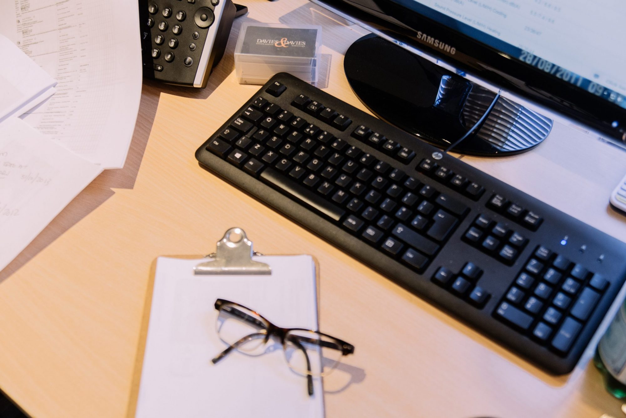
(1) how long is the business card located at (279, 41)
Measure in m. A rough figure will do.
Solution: About 0.09 meters.
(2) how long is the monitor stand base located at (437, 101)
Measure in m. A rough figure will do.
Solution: About 0.25 meters.
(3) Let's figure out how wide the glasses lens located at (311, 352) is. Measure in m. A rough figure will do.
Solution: Approximately 0.05 meters.
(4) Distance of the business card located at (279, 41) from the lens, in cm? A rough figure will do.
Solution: The business card located at (279, 41) sits about 91 centimeters away.
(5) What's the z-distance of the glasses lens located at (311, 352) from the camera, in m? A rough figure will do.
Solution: Its depth is about 0.69 meters.
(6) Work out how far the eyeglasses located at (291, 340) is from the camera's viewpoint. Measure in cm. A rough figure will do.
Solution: I'd estimate 69 centimeters.
